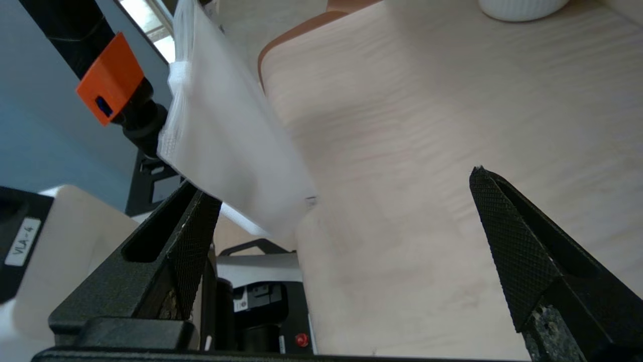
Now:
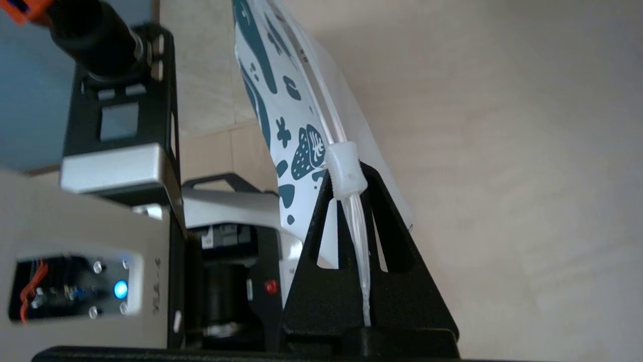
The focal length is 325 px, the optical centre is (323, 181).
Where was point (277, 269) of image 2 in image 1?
[307, 322]
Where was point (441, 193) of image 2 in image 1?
[379, 169]
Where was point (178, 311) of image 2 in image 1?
[209, 336]
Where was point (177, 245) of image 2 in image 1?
[209, 280]
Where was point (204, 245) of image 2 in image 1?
[238, 308]
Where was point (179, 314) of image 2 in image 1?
[210, 339]
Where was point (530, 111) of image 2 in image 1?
[441, 108]
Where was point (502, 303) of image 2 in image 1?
[424, 230]
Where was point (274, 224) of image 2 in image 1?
[300, 280]
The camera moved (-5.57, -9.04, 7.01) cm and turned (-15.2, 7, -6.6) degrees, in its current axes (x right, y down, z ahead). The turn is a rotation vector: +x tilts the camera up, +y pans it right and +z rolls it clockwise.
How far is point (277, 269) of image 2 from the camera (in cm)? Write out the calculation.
Same point in image 1: (307, 322)
Lens distortion: small
Corrected for the turn = (307, 322) rotated by (15.2, -7, 6.6) degrees = (259, 225)
Parallax in y = 225 - 269 = -44 px
Pixels from centre = 225 - 181 = 44 px
Depth = (focal length * move down - pixels from centre * move ahead) / parallax = (325 * (-9.04) - 44 * 7.01) / (-44) = (-2938 - 308.44) / (-44) = -3246.44 / (-44) = 73.8 cm
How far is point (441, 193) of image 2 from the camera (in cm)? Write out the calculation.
Same point in image 1: (379, 169)
Lens distortion: small
Corrected for the turn = (379, 169) rotated by (15.2, -7, 6.6) degrees = (346, 85)
Parallax in y = 85 - 193 = -108 px
Pixels from centre = 85 - 181 = -96 px
Depth = (focal length * move down - pixels from centre * move ahead) / parallax = (325 * (-9.04) - (-96) * 7.01) / (-108) = (-2938 - (-672.96)) / (-108) = -2265.04 / (-108) = 21.0 cm
